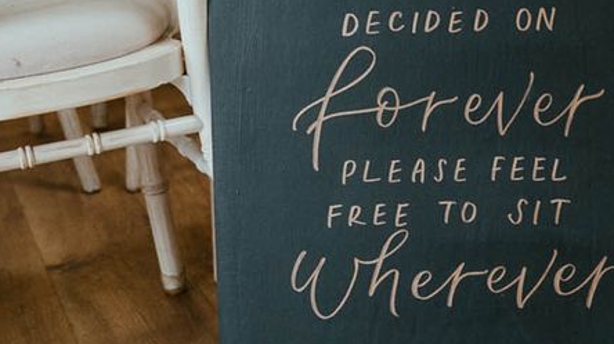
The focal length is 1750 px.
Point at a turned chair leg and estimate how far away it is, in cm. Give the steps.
Location: (156, 206)
Edge pixels: (130, 97), (177, 293)
Apparent size = sqrt((177 - 130)^2 + (293 - 97)^2) = 202 px
Real size: about 24.2 cm
Distance = focal length * real size / apparent size = 1750 * 24.2 / 202 = 209.7 cm
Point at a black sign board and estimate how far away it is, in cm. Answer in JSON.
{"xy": [454, 140], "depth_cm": 164.6}
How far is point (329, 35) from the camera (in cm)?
161.3
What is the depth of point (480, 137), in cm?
164.8
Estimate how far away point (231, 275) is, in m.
1.662
